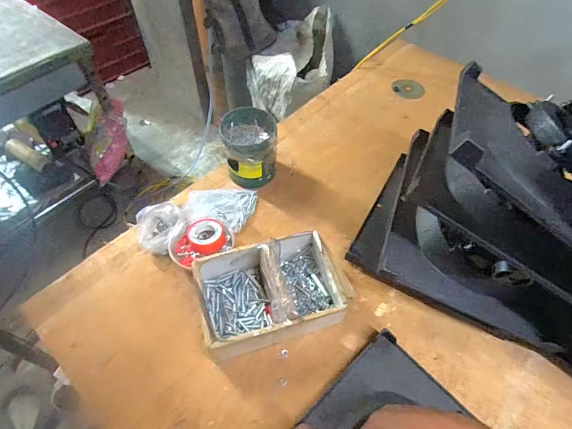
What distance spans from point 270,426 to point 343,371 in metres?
0.130

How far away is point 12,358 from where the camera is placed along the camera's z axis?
1351mm

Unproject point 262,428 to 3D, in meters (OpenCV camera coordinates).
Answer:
(-0.032, 0.296, 0.486)

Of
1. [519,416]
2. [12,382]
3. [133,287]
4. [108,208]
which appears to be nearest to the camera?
[519,416]

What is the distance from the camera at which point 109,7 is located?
2130 millimetres

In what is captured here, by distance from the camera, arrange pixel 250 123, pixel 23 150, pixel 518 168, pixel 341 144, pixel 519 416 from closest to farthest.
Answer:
pixel 518 168 < pixel 519 416 < pixel 250 123 < pixel 341 144 < pixel 23 150

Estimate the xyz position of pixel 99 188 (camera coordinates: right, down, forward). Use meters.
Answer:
(-0.854, -0.120, 1.606)

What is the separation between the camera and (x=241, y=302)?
0.593m

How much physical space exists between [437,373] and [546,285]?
0.205m

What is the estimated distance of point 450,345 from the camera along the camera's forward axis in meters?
0.563

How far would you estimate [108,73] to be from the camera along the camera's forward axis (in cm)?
228.6

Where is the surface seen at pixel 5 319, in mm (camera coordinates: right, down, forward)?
(-1104, 414, 1381)

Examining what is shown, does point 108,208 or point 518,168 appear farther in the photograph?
point 108,208

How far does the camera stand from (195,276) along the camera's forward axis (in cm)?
55.1

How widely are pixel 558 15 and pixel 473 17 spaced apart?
20.0 cm

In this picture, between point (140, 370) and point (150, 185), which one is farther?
point (150, 185)

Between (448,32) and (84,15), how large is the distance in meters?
1.999

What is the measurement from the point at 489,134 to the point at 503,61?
73.6cm

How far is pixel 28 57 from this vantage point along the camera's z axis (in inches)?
46.88

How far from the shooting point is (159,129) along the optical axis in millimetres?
2005

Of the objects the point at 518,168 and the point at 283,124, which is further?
the point at 283,124

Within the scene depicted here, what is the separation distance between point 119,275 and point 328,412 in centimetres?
42.6

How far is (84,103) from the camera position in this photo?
2103mm
